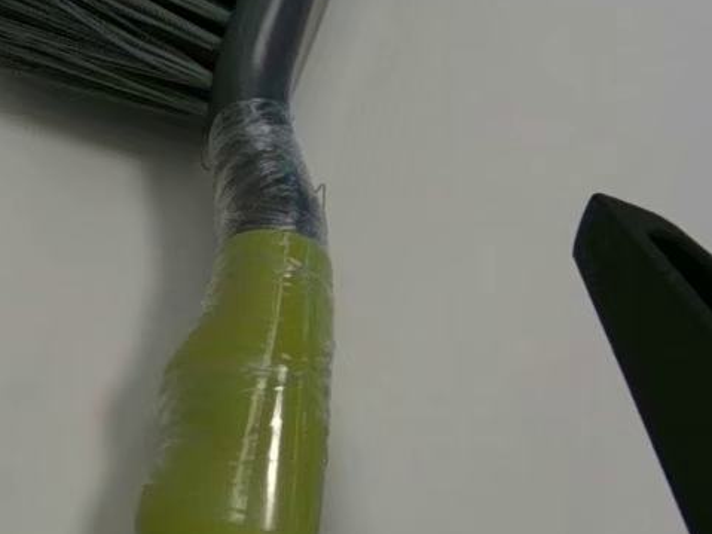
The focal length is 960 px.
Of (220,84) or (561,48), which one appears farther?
(561,48)

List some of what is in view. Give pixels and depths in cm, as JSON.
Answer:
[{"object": "lime-green handle", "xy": [240, 497], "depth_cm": 14.4}]

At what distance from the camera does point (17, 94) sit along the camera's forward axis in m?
0.22

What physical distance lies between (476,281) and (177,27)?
0.08m

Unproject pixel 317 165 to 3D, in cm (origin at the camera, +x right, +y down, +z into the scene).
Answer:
(-1.0, -2.3, 22.3)

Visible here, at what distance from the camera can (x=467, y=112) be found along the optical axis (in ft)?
0.79

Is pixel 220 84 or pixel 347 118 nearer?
pixel 220 84

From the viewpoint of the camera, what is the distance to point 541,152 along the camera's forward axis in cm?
23.6

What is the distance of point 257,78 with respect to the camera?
7.68 inches

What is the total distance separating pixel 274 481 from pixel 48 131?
111 millimetres

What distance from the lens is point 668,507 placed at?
19.4 centimetres

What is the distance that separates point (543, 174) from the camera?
0.23 metres

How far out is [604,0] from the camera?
0.27 meters

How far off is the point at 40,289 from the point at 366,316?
6.8 cm

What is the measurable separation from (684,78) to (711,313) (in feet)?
0.54

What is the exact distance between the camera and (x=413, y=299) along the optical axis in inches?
8.20

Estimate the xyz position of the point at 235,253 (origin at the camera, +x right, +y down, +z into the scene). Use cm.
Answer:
(-2.2, -0.2, 16.9)
